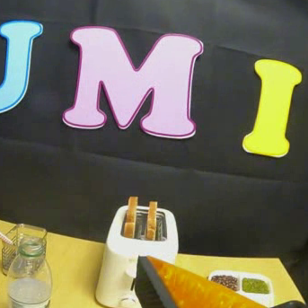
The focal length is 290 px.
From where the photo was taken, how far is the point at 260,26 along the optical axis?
71.3 cm

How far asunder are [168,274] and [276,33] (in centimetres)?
81.7

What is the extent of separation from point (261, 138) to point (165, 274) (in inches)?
27.74

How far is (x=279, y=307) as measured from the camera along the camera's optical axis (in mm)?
85

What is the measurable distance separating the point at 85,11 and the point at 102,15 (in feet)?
0.148

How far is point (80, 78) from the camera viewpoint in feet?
2.300

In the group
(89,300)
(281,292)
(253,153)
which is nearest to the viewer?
(89,300)

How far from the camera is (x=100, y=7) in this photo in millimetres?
673

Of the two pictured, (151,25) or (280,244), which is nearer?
(151,25)

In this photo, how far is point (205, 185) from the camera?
77.5 cm

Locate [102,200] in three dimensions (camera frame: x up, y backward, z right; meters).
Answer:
(-0.143, -0.766, -0.134)

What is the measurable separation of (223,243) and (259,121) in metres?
0.399

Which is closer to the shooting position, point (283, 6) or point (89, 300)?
point (89, 300)

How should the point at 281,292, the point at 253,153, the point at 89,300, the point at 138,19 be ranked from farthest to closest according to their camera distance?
the point at 253,153, the point at 138,19, the point at 281,292, the point at 89,300

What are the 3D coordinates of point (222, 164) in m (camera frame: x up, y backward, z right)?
(-0.030, -0.767, 0.183)

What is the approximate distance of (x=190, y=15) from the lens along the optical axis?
69.4 centimetres

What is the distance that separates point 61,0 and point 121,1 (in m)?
0.161

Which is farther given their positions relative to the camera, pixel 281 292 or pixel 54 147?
pixel 54 147

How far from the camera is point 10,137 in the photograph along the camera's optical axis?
722 mm

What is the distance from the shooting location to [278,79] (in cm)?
74.0

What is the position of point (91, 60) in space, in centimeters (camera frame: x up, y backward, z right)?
(27.0, -69.3, -14.8)

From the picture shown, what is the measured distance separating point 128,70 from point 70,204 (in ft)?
1.418

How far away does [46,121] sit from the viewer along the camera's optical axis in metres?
0.718
